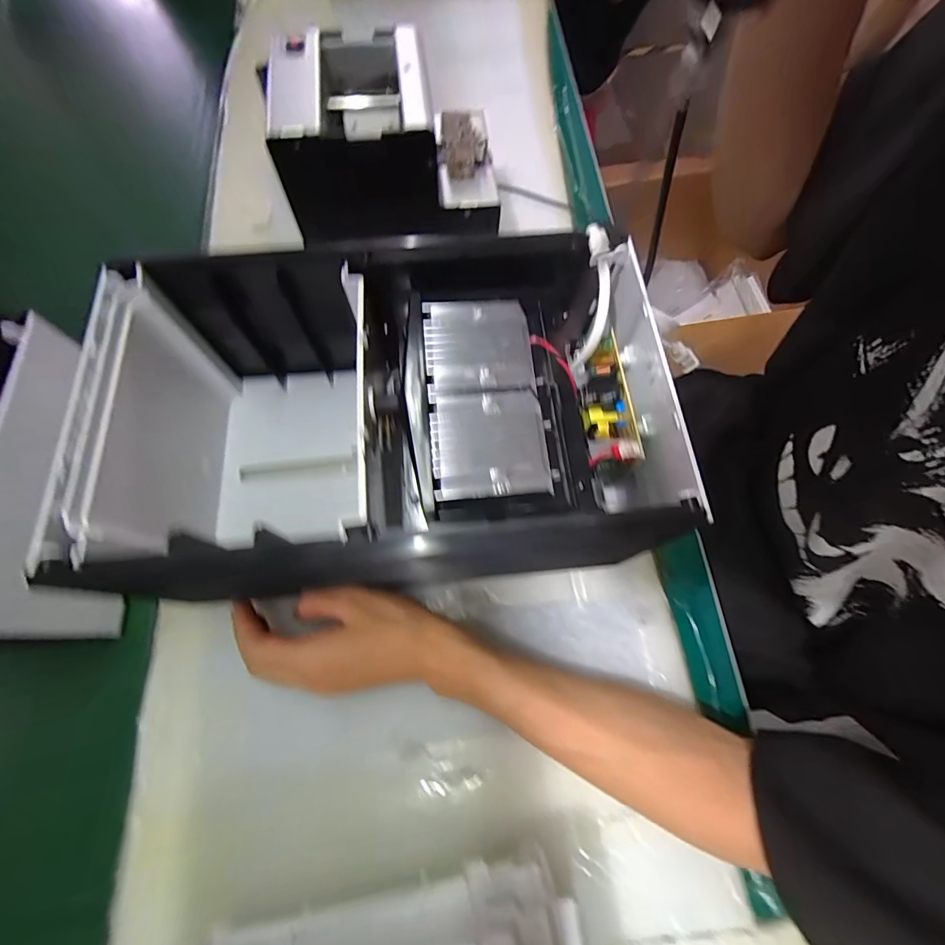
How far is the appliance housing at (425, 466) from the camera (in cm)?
31.5
